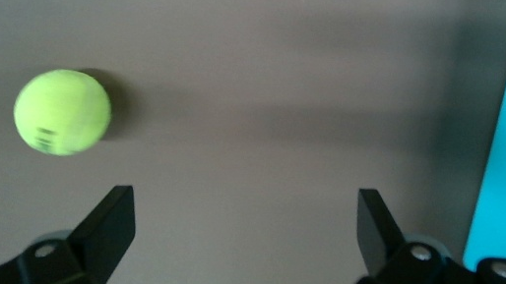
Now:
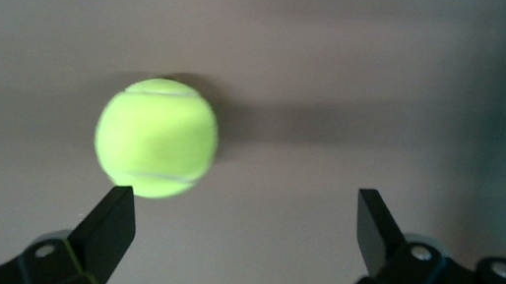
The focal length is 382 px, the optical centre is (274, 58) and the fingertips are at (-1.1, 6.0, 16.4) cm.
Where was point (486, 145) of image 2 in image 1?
[436, 151]
